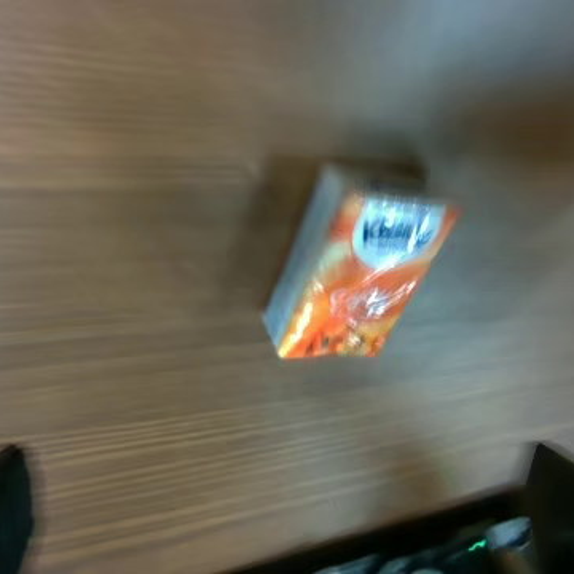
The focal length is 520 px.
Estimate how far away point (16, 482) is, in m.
0.087
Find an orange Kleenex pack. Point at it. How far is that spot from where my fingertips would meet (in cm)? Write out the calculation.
Where the fingertips would meet: pixel (274, 470), depth ≈ 9.5 cm
Orange Kleenex pack: pixel (375, 230), depth ≈ 17.5 cm
Forward = object depth - fingertip depth = 17.5 - 9.5 = 8.0 cm
Right of the fingertips ≈ 3.3 cm
Down from the fingertips ≈ -5.3 cm
Total distance = √(forward² + right² + down²) = √(8.0² + 3.3² + (-5.3)²) = 10.1 cm
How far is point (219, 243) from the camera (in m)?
0.188
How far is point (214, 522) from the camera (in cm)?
34.0
